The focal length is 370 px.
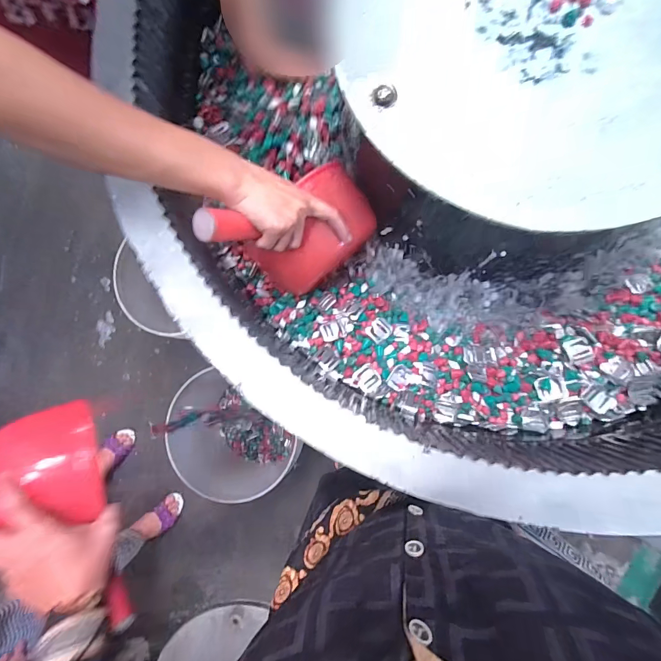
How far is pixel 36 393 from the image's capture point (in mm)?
1371

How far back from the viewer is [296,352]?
54.4cm

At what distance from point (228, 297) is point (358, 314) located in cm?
18.2

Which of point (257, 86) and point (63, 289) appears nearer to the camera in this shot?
point (257, 86)

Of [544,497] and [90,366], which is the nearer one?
[544,497]

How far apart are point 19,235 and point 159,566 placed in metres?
1.339

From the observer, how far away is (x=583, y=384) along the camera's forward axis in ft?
1.638

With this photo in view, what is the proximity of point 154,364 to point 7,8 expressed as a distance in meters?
1.048

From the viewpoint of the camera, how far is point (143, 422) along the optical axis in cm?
129.5

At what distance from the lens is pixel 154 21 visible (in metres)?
0.455

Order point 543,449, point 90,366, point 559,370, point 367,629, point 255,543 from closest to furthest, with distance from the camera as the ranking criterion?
point 367,629
point 543,449
point 559,370
point 255,543
point 90,366

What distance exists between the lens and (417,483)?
346mm

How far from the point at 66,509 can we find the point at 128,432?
0.995m

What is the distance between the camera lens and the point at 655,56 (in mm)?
345

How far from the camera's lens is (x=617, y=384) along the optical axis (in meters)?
0.498

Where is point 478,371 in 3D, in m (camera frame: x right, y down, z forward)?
(0.204, 0.056, 0.518)

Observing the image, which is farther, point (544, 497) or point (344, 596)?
point (544, 497)

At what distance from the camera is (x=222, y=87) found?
0.542m

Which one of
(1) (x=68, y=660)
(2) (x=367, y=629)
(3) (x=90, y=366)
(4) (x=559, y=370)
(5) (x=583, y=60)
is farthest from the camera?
(3) (x=90, y=366)

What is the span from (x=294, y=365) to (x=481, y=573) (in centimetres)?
36.1

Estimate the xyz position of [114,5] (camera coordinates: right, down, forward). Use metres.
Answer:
(-0.250, -0.374, 0.434)

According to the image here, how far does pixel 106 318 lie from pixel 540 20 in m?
1.456

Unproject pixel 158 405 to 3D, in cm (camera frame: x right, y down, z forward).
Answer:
(-61.3, 26.6, 132.5)
